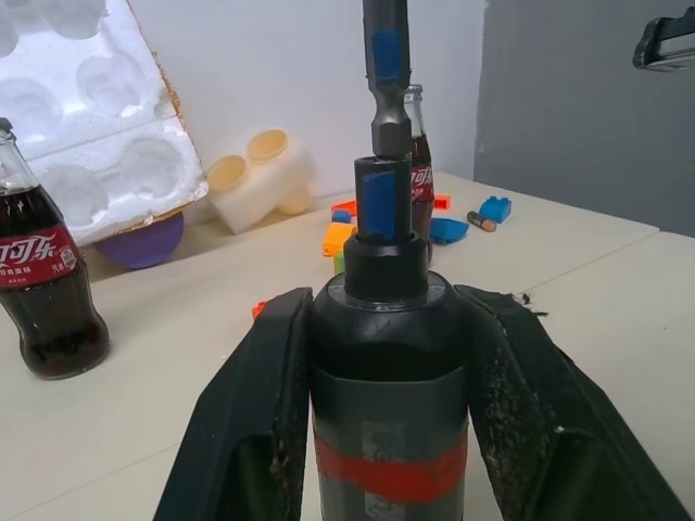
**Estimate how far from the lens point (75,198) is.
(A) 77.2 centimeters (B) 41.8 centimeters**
B

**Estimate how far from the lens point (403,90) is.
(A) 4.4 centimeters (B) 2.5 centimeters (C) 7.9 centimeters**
C

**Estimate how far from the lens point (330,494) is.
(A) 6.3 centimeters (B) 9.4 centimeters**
B

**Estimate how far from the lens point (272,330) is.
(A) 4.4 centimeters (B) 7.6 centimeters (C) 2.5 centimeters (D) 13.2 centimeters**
B

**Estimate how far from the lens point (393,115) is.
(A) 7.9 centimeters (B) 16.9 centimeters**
A

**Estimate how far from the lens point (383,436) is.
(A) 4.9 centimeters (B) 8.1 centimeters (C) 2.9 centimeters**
B

